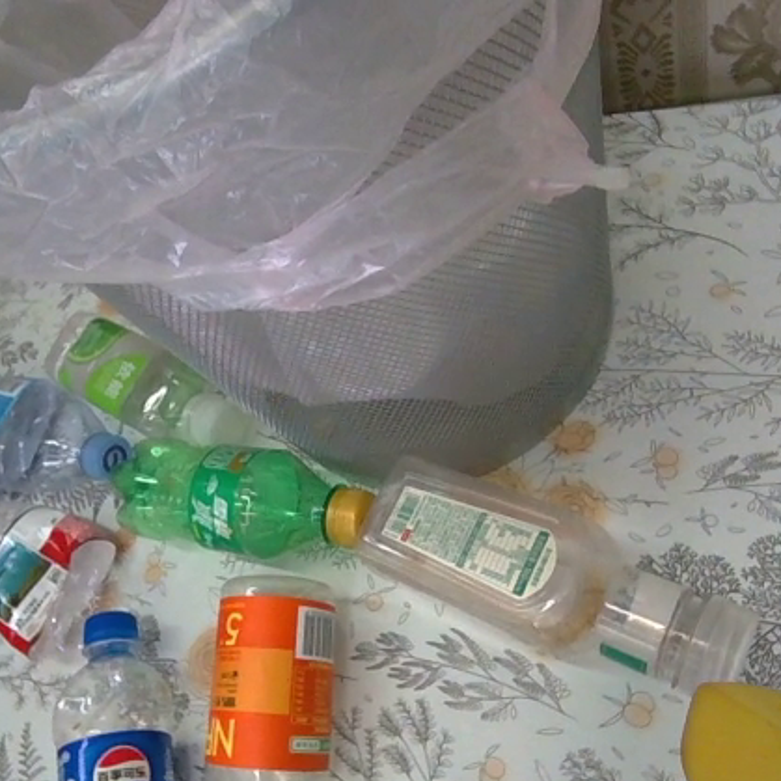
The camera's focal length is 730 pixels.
(1) After rotating the image 180 degrees, would the green bottle at column 226, row 500 be shown lower than the orange bottle at column 274, row 716?
Solution: yes
(2) With y pointing up, when moving the mouse from the green bottle at column 226, row 500 to the orange bottle at column 274, row 716, is the vertical offset negative or positive?
Solution: negative
